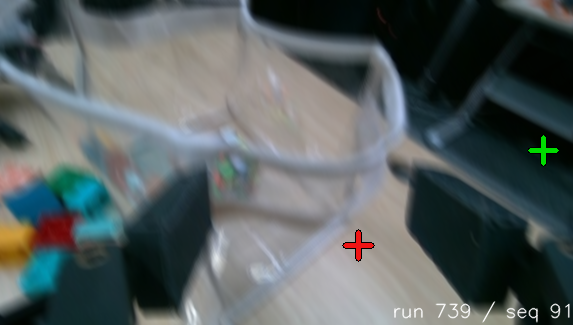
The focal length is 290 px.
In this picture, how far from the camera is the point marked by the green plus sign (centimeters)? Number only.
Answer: 179.4
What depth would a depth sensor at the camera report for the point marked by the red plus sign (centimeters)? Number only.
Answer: 33.2
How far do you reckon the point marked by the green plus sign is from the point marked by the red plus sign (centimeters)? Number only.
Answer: 210.3
